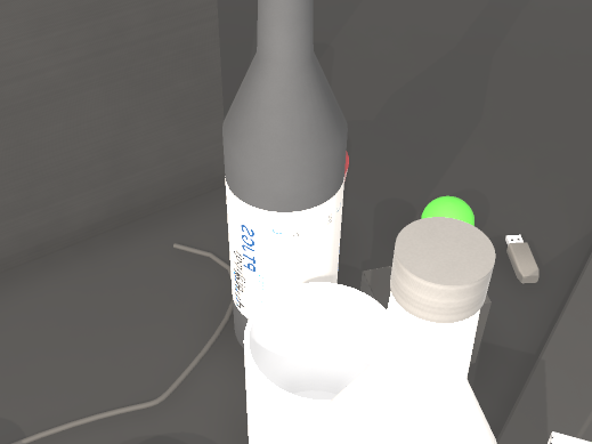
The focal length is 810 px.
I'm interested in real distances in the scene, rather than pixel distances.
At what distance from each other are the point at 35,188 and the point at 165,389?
0.629ft

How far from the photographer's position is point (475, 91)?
0.855 metres

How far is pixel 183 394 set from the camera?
0.569 m

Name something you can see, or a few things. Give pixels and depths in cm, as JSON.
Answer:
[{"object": "bottle", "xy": [283, 148], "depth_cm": 46.2}, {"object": "plug", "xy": [521, 259], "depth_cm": 66.0}]

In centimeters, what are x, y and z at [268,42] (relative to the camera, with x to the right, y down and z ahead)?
(-1.5, -9.7, 44.0)

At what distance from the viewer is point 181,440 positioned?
542mm

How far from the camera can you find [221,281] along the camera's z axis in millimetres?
651

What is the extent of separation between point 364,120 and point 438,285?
589 mm

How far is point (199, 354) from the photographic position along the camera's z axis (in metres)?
0.591

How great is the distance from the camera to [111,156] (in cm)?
64.7

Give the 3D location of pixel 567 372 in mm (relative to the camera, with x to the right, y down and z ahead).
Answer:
(188, 105, 577)

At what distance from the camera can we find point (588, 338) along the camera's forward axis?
1.967 feet

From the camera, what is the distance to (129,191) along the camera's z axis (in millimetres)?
679

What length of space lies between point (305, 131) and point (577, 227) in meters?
0.341
